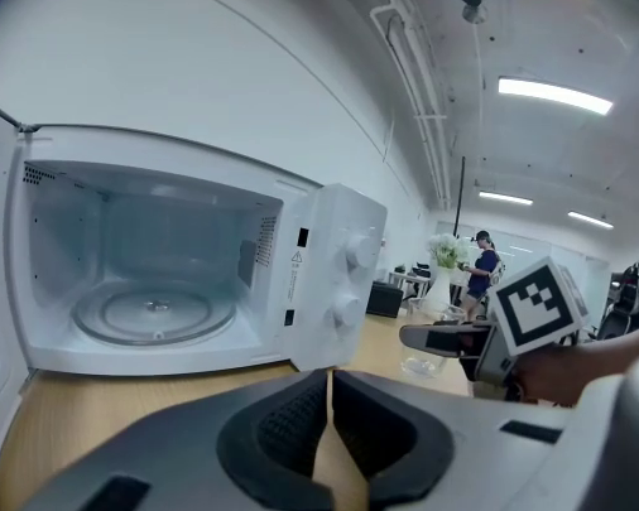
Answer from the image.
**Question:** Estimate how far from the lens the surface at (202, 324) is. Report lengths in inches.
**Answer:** That's 9.1 inches.

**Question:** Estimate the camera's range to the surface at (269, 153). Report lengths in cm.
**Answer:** It's roughly 103.0 centimetres from the lens.

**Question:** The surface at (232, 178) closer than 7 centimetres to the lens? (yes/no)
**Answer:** no

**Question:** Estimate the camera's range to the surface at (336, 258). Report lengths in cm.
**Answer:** It's roughly 22.3 centimetres from the lens.

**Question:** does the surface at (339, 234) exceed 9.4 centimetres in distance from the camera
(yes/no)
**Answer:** yes

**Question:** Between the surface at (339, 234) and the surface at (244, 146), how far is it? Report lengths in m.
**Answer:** They're about 0.962 metres apart.

